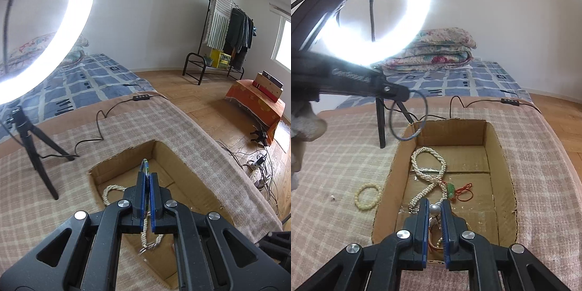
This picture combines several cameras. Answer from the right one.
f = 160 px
What's the distance from my viewpoint to the spot at (380, 187)? Use centimeters. No need to be exact. Number only.

29

How long would a straight line from the pearl pin at (434, 210) to the spot at (445, 97) be? Use centimeters. No need to be exact. Number only.

52

What's the straight distance from the spot at (380, 187) over to the spot at (473, 194)? Use centimeters. No need to be exact. Number only.

17

Depth estimate for the spot at (327, 165), please. Use centimeters. No need to be exact. Number only.

36

